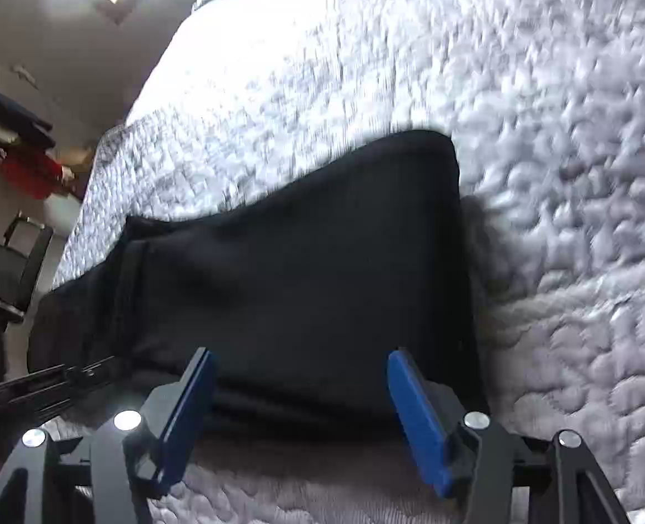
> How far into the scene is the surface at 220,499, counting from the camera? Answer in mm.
About 179 mm
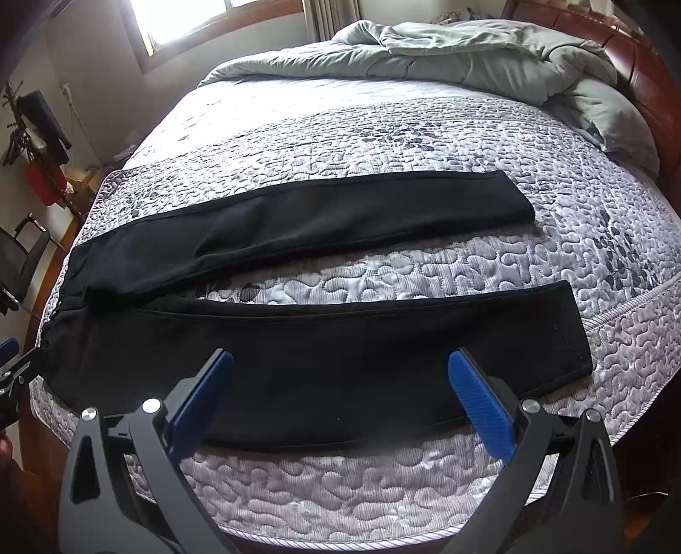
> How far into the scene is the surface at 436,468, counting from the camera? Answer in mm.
About 172 mm
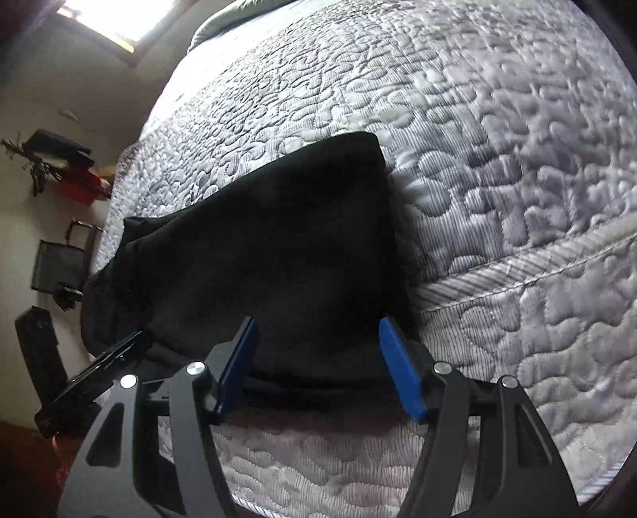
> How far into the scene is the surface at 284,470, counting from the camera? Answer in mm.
About 125 mm
